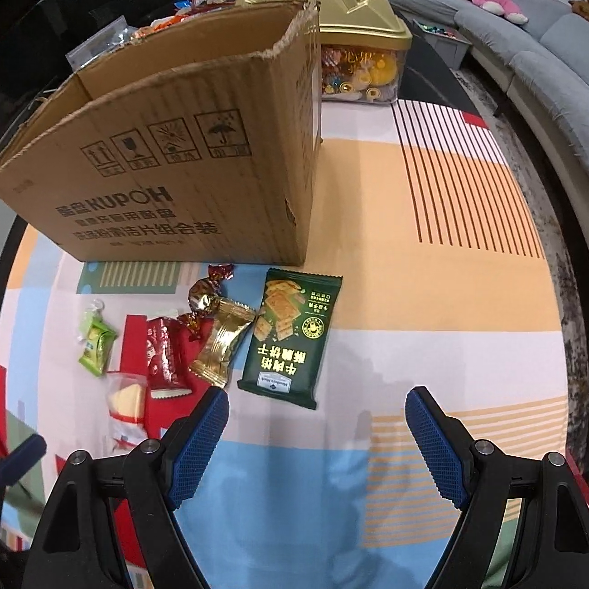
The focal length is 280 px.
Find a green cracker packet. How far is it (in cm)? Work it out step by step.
Position in the image: (296, 307)
Endpoints: (276, 398), (301, 273)
Size in the image = sqrt((301 - 276)^2 + (398 - 273)^2) = 127 px
True size ≈ 8.8 cm
Depth = focal length * true size / size in the image = 280 * 8.8 / 127 = 19.4 cm
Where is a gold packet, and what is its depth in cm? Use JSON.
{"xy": [234, 316], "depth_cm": 18.8}
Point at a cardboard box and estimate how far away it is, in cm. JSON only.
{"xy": [178, 148], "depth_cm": 8.8}
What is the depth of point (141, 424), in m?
0.167
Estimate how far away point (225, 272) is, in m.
0.199
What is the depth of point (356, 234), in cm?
21.1
